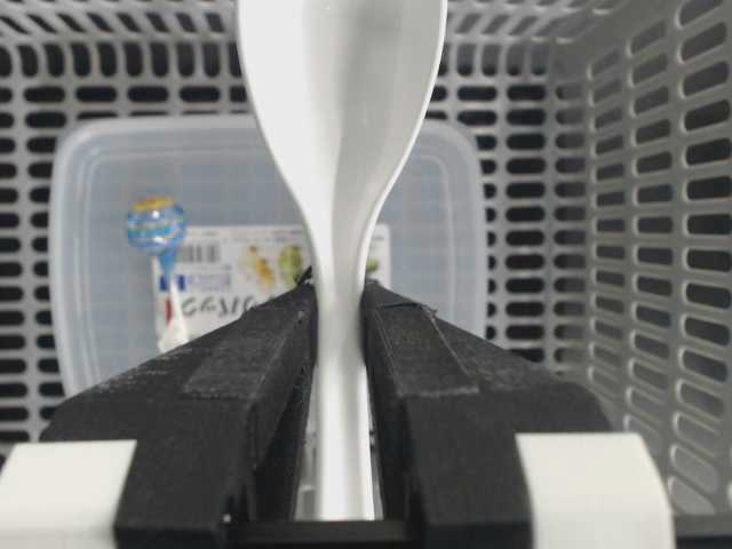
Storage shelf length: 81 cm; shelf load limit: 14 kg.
How far apart are the white chinese spoon located at (342, 92) and the spot at pixel (596, 317) in real space, point to point? [inches] Around 11.4 in.
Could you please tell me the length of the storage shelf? The storage shelf is 81 cm long.
Tell me the distance between the spot at pixel (360, 111) and the spot at pixel (518, 116). [inches] Roughly 11.3 in.
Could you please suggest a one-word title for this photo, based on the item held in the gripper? Spoon
Using depth, how far is the lollipop located at (154, 223) from the spot at pixel (55, 235)? [inches] Best guess: 2.2 in.
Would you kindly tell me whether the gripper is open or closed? The gripper is closed around an item.
How far away from the viewer does the lollipop located at (154, 223) sit? [inches] 12.7 in.
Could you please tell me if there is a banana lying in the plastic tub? No, there isn't one.
